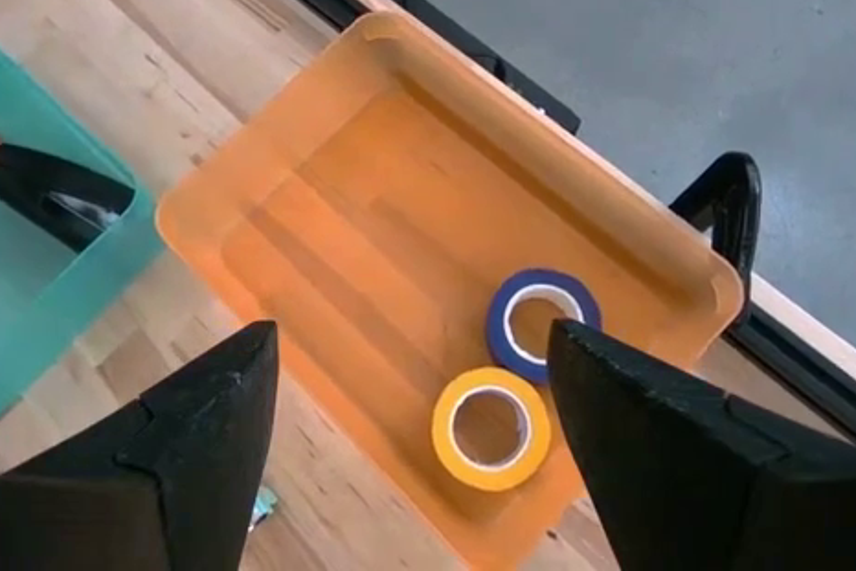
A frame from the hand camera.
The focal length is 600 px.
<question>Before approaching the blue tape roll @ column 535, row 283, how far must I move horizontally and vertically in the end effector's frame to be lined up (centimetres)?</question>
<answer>8.5 to the right, then 8.4 down</answer>
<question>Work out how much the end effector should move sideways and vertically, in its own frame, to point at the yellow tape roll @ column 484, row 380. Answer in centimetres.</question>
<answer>5.3 to the right, then 12.5 down</answer>
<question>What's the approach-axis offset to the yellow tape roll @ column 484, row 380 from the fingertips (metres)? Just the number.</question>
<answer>0.176</answer>
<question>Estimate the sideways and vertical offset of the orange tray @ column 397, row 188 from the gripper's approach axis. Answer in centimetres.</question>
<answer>1.0 to the right, then 4.8 down</answer>
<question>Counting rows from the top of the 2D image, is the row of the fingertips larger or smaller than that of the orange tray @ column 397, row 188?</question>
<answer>larger</answer>
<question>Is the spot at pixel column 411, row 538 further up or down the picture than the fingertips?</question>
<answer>down</answer>
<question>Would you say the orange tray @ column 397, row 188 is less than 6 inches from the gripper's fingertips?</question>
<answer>no</answer>
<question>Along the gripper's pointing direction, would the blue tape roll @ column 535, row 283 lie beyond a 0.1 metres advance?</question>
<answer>yes</answer>
